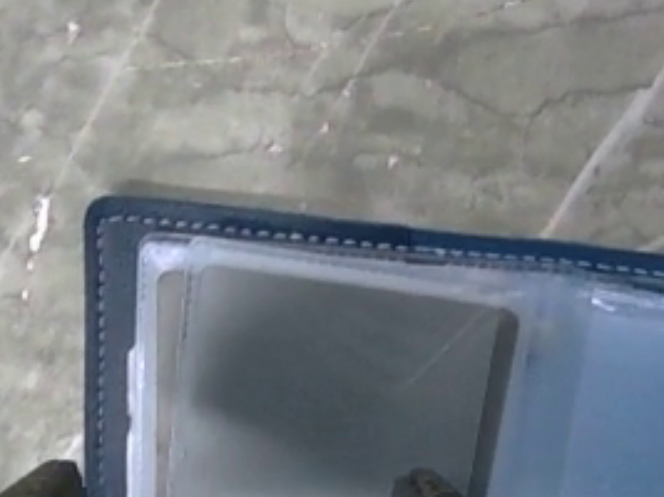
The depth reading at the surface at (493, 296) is 17.1cm.
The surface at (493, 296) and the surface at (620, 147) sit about 3.2cm from each other.
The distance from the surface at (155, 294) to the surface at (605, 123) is 8.3cm.
